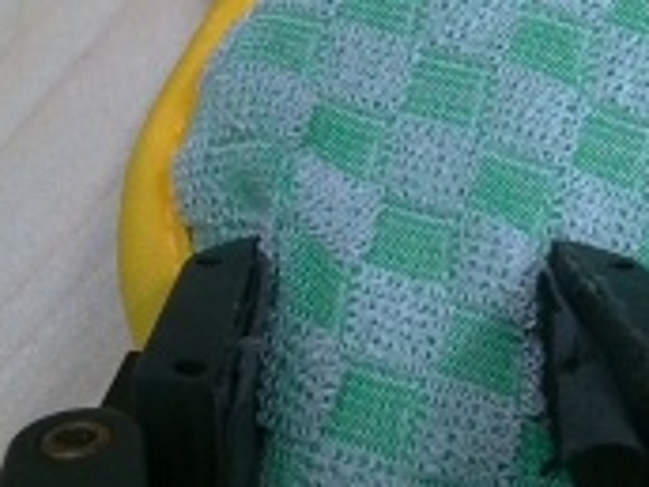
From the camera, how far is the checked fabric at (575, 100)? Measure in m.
0.096 metres.
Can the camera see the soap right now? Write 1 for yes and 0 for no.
0
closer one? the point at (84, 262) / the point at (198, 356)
The point at (198, 356).
